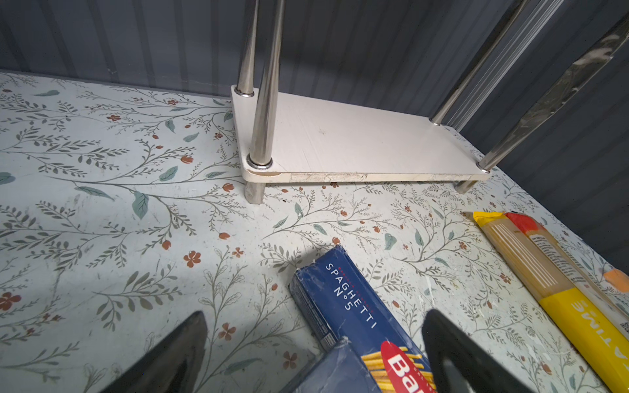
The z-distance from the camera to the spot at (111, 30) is 36.3 centimetres.
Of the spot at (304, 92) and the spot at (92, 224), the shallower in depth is the spot at (92, 224).
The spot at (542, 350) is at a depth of 29.2 centimetres.
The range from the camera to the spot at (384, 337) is 19.9 centimetres.
